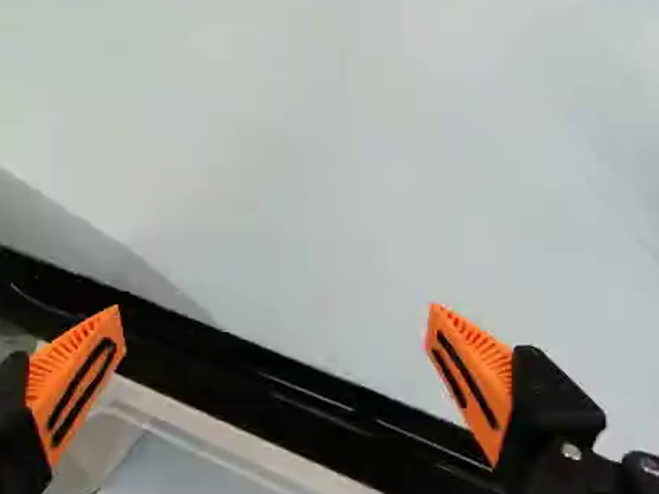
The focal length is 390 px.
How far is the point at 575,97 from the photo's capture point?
50.00 inches

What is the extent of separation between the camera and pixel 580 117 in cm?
125.1

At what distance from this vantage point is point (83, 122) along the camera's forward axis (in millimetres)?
1152

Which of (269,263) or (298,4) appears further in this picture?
(298,4)

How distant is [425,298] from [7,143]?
138.0 cm

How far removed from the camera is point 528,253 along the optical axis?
1116 millimetres

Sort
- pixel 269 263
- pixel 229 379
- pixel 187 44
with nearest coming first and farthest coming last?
pixel 229 379, pixel 269 263, pixel 187 44

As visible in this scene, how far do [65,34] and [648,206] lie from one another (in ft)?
6.326

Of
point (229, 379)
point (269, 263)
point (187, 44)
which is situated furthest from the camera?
point (187, 44)

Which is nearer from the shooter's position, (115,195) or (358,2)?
(115,195)

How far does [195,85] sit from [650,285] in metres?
1.411

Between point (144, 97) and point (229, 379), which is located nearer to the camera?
point (229, 379)

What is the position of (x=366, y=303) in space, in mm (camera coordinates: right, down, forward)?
(91, 146, 1042)

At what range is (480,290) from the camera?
1.074 metres

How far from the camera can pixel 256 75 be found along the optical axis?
1.230 meters

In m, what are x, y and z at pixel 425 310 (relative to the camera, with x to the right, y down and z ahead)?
(0.238, 0.160, 1.049)

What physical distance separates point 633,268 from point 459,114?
61.5cm

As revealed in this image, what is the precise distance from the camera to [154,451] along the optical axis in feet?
2.907

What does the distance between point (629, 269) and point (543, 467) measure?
1238 mm

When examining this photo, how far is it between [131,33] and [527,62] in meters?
1.328

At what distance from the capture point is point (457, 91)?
125.1cm

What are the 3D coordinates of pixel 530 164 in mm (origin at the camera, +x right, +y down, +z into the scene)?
(567, -240, 1193)

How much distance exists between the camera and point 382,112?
121.1 cm
